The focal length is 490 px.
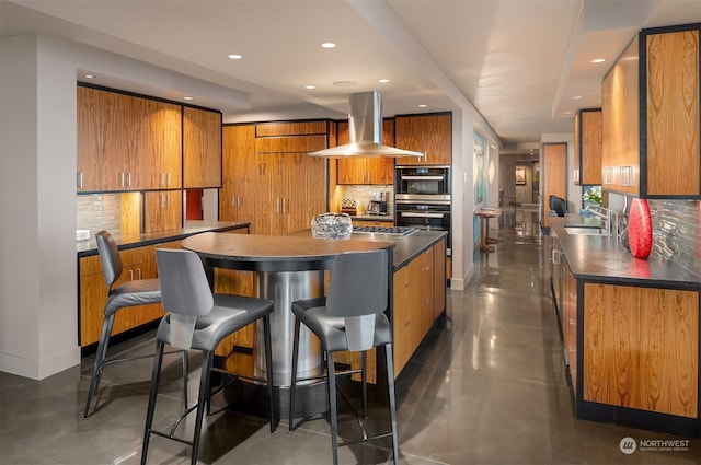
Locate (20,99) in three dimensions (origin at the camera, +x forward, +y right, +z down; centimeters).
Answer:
(357, -242, -98)

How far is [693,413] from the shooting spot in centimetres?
269

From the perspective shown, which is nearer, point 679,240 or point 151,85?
point 679,240

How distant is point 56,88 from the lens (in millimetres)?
3648

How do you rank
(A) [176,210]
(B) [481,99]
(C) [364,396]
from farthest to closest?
(B) [481,99], (A) [176,210], (C) [364,396]

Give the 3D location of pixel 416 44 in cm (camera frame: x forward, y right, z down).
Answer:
(400, 54, -155)

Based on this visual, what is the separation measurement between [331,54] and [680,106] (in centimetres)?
225

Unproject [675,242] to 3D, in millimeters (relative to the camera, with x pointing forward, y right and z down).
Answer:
(3422, 2281, 69)

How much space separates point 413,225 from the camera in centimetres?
679

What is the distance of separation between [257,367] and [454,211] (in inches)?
160

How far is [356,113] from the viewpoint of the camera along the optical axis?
4965mm

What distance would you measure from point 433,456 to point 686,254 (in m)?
2.14

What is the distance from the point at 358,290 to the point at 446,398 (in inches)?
51.0

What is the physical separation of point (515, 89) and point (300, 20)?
425 centimetres

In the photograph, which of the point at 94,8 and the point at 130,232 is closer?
the point at 94,8

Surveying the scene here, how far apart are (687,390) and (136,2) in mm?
3619

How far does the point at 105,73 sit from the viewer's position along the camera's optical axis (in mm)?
4105

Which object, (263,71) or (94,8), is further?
(263,71)

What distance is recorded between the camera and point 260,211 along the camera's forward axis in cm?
766

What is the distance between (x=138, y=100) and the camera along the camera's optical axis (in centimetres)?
498

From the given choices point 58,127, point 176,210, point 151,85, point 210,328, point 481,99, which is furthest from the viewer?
point 481,99

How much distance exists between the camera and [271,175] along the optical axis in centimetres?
757

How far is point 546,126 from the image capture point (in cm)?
1066
